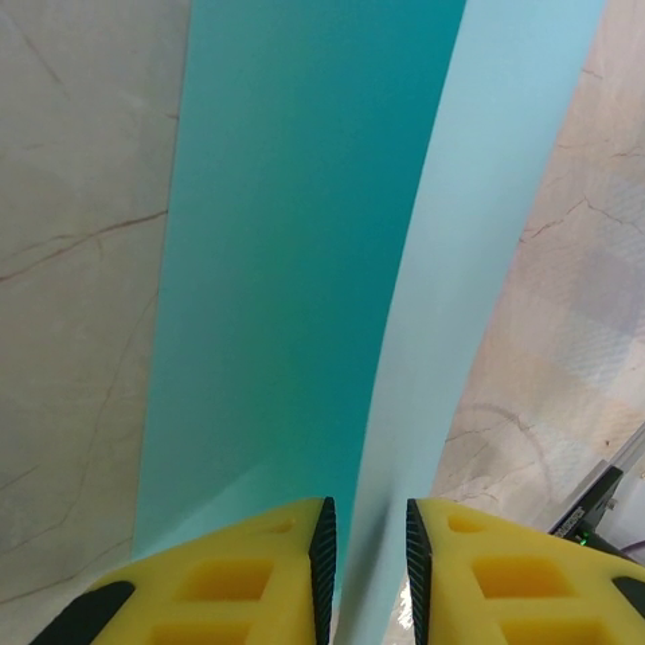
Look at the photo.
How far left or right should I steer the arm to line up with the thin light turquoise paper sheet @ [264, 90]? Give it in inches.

Close to 0.5 inches left.

